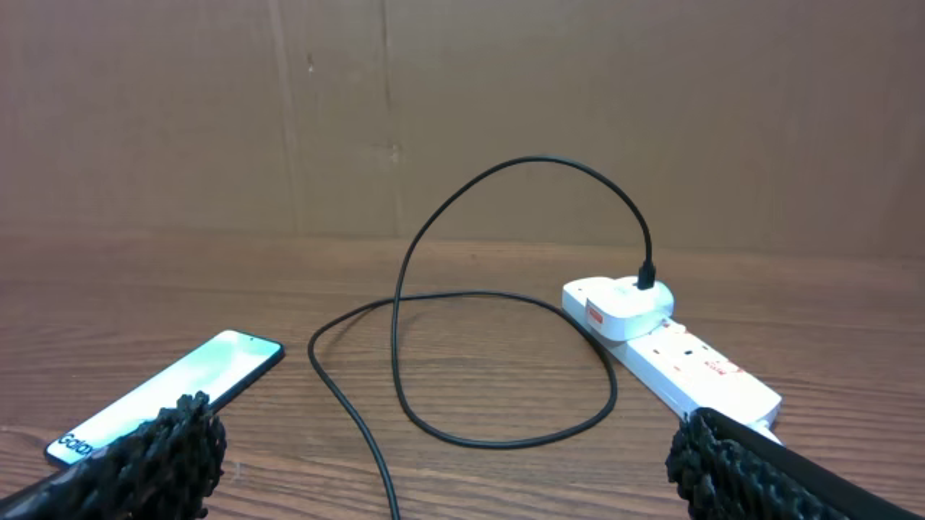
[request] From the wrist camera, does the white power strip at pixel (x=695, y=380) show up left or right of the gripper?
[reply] To grasp the white power strip at pixel (x=695, y=380), the jaws have to slide right.
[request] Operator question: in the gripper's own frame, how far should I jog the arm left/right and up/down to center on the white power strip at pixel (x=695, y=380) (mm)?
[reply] To line the gripper up with the white power strip at pixel (x=695, y=380) in its own frame, it should move 172 millimetres to the right and 151 millimetres down.
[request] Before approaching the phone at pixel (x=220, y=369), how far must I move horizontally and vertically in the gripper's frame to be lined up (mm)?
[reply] The sideways and vertical offset from the gripper's axis to the phone at pixel (x=220, y=369) is 200 millimetres to the left and 174 millimetres down.
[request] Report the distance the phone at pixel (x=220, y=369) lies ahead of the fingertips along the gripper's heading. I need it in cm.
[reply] The along-axis distance from the fingertips to the phone at pixel (x=220, y=369) works out to 24.2 centimetres.
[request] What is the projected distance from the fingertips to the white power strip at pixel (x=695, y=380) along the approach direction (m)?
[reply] Projected onto the approach axis, the distance from the fingertips to the white power strip at pixel (x=695, y=380) comes to 0.202 metres.
